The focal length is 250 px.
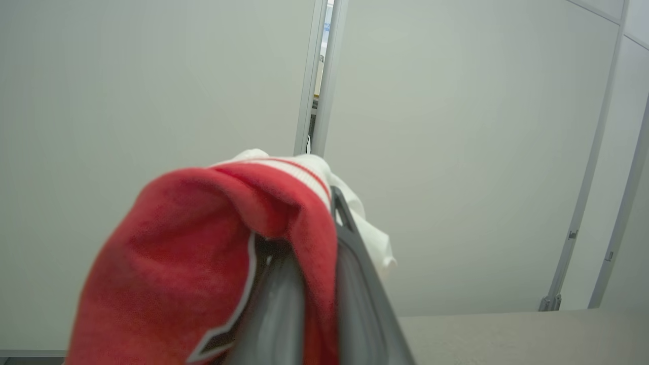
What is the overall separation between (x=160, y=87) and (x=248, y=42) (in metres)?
0.220

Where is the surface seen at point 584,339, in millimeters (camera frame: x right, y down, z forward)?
(473, 285, 405)

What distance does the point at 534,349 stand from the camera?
0.384 m

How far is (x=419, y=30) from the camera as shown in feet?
2.154

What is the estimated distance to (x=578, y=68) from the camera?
0.795 metres

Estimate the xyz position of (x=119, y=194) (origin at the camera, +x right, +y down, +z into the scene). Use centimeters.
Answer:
(-46.0, 3.1, 55.3)

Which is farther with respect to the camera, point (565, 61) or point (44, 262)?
point (565, 61)

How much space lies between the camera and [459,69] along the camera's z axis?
2.303ft

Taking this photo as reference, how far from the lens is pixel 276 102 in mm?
611

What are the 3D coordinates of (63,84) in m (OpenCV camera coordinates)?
(-0.538, -0.202, 0.489)

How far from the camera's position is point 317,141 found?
2.139 ft

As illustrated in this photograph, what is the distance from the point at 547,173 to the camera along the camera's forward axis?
85.0 centimetres

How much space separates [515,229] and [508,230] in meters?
0.036

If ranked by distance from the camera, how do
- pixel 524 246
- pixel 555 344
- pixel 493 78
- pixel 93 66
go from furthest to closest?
pixel 524 246 > pixel 493 78 > pixel 93 66 > pixel 555 344

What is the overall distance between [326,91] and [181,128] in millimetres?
358

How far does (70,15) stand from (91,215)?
16.71 inches

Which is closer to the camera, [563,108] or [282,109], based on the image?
[282,109]

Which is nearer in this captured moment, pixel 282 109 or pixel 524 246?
pixel 282 109

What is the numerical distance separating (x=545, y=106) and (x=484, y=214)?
41.4 cm

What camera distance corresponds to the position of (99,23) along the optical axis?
1.600ft

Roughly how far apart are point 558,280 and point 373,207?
0.840 metres

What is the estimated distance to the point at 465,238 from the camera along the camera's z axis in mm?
822

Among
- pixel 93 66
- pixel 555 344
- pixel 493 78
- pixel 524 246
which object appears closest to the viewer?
pixel 555 344
